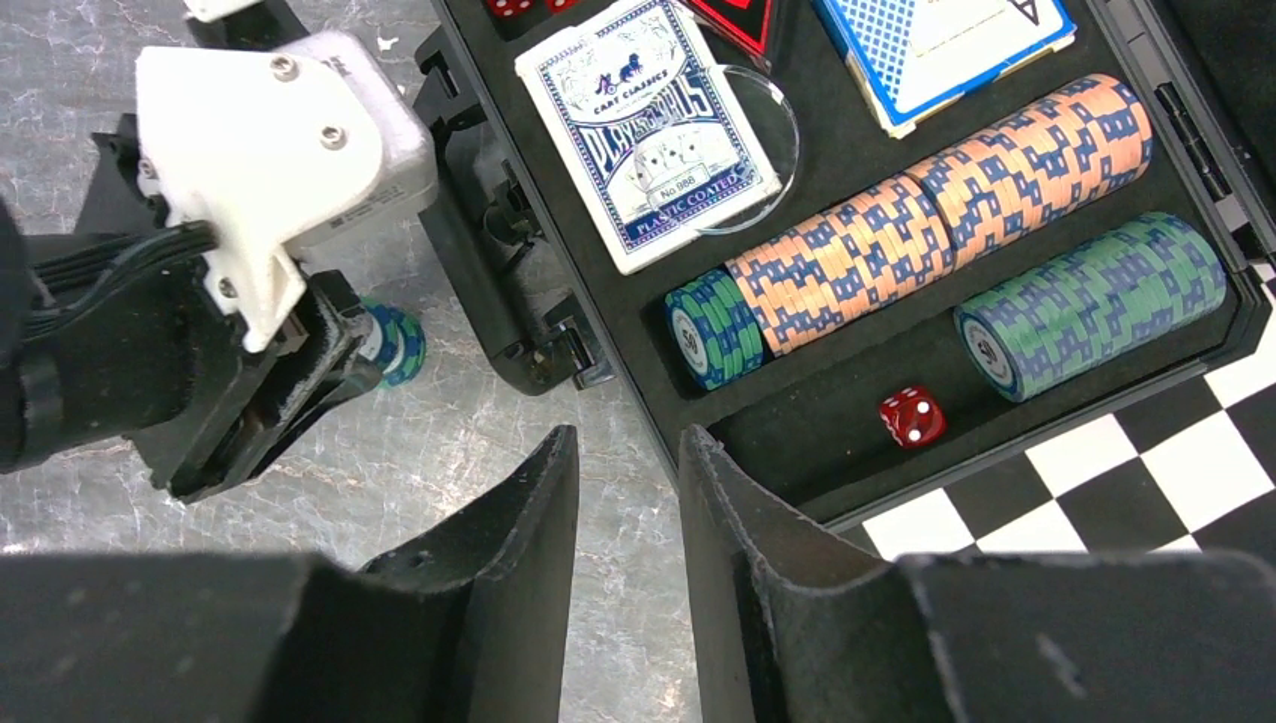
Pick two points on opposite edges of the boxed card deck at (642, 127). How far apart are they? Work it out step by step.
Real size ~ 6.6 cm
Edges: (566, 166), (729, 83)
Size in pixels = sqrt((729 - 566)**2 + (166 - 83)**2) = 183 px
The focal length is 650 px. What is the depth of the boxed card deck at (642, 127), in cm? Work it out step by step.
Depth = focal length * real size / size in pixels = 650 * 6.6 / 183 = 23.4 cm
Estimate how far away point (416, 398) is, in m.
0.32
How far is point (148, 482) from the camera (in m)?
0.35
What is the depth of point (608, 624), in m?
0.31
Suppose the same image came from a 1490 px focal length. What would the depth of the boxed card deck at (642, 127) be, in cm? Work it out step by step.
Depth = focal length * real size / size in pixels = 1490 * 6.6 / 183 = 53.7 cm
